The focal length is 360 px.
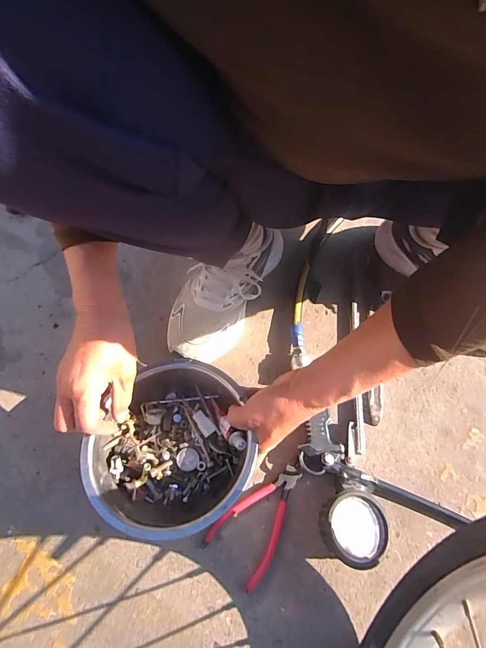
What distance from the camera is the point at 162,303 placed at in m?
0.560

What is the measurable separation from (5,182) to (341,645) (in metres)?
0.500

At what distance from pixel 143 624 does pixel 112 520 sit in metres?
0.132

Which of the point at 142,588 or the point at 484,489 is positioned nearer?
the point at 142,588

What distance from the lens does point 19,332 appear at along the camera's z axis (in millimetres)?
542

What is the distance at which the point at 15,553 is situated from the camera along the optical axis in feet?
1.356

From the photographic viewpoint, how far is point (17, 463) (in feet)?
1.508

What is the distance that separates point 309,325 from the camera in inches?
21.38

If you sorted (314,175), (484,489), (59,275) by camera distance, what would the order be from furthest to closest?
(59,275) → (484,489) → (314,175)

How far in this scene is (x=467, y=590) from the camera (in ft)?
0.961

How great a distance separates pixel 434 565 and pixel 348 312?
320 mm

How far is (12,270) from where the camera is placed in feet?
1.925

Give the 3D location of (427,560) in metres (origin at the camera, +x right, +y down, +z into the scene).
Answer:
(0.169, 0.216, 0.332)

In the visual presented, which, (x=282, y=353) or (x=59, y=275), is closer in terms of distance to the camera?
(x=282, y=353)

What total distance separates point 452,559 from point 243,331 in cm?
34.8

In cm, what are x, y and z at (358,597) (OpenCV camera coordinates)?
(12.6, 29.7, 39.3)

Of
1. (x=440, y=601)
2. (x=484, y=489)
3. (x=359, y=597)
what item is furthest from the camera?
(x=484, y=489)

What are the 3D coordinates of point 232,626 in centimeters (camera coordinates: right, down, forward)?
(-1.1, 31.9, 38.2)

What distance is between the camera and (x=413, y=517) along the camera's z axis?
0.425 metres

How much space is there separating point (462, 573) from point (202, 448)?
26.4cm

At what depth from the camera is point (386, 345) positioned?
0.311 m

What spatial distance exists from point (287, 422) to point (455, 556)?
0.578 ft

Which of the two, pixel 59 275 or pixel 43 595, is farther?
pixel 59 275
